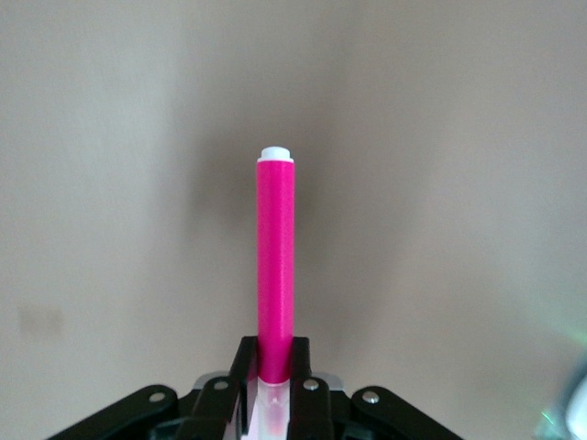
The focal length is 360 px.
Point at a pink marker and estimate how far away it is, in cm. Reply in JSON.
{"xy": [276, 169], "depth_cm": 14.6}
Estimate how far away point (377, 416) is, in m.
0.100
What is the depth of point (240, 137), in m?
0.271
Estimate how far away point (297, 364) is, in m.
0.134
